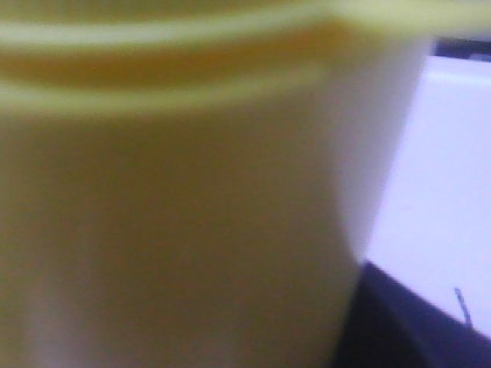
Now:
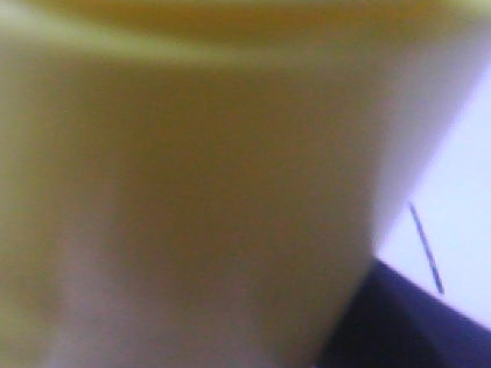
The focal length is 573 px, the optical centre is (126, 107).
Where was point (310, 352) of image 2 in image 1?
on the gripper
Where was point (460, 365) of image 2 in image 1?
on the gripper
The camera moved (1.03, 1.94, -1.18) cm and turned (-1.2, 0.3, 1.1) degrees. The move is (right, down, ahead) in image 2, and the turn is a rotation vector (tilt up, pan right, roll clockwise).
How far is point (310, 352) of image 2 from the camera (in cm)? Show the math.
In image 1: it moves with the camera, so can't triangulate
Depth by eye: about 9.4 cm
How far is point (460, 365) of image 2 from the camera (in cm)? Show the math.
In image 1: it moves with the camera, so can't triangulate
Depth by eye: about 6.6 cm
